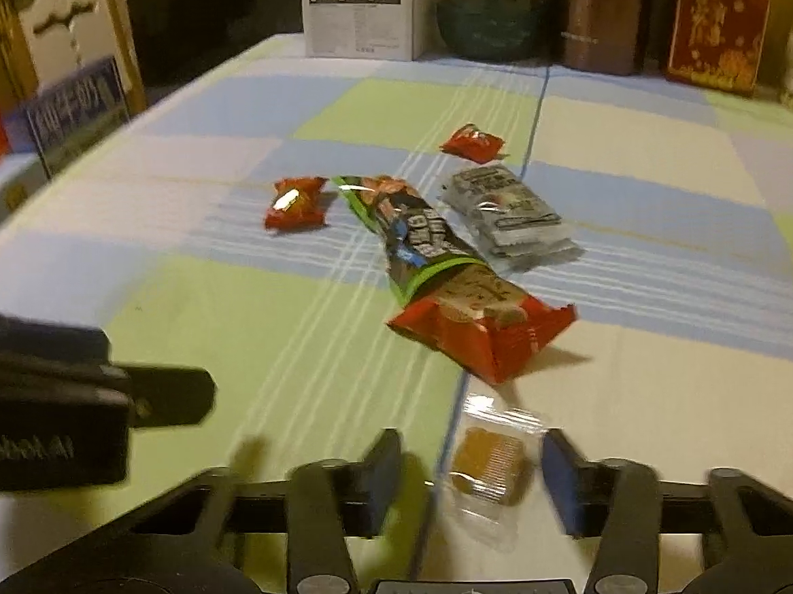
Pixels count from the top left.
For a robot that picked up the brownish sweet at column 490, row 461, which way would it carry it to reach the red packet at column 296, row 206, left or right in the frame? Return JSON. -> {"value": "left"}
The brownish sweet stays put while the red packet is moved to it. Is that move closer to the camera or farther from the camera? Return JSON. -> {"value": "closer"}
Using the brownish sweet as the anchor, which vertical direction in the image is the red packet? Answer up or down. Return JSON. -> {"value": "up"}
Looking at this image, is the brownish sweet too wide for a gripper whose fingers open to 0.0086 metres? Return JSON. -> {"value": true}
